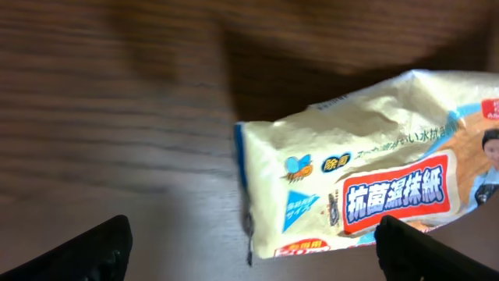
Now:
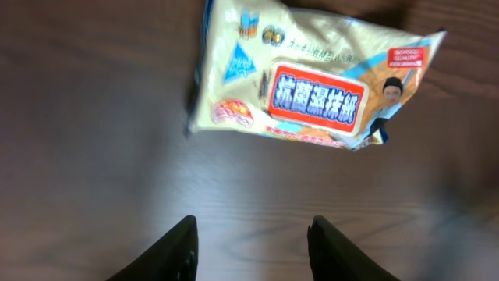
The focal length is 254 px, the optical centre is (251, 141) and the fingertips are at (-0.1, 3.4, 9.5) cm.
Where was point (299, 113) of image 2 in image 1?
[376, 214]
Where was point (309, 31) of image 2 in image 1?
[375, 131]
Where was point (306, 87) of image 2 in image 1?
[381, 188]
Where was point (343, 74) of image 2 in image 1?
[423, 155]
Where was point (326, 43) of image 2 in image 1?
[395, 126]
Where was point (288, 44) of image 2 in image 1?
[355, 156]
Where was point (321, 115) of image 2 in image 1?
[402, 204]
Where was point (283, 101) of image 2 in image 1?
[357, 211]
